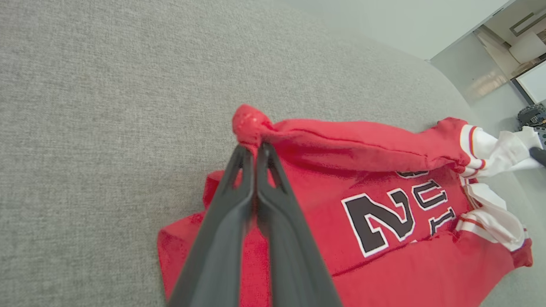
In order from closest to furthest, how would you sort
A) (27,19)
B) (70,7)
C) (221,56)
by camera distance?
(27,19)
(70,7)
(221,56)

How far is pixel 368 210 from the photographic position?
9.69 inches

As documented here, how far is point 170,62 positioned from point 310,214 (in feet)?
0.49

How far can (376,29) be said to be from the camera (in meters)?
0.88

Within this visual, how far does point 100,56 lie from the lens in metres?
0.17

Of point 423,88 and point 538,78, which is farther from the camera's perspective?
point 538,78

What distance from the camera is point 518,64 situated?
135.40 inches

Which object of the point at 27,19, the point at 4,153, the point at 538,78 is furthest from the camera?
the point at 538,78

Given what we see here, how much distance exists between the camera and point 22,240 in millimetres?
112

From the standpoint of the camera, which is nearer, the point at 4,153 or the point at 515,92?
the point at 4,153

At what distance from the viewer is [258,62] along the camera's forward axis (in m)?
0.26

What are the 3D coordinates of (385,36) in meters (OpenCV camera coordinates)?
(0.354, -0.368, 0.916)

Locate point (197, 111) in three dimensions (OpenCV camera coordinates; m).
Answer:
(-0.052, -0.029, 0.191)

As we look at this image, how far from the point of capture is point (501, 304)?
0.33m

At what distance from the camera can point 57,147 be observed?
132 millimetres

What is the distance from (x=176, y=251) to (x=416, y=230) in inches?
8.63

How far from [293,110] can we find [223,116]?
7.3 cm

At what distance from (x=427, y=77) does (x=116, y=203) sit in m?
0.57

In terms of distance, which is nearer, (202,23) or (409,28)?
(202,23)

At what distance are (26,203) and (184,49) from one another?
14.7 cm

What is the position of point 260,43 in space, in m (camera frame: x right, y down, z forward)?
(-0.013, -0.108, 0.275)

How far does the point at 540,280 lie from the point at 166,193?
0.53 meters

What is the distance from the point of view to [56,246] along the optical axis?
0.12 metres
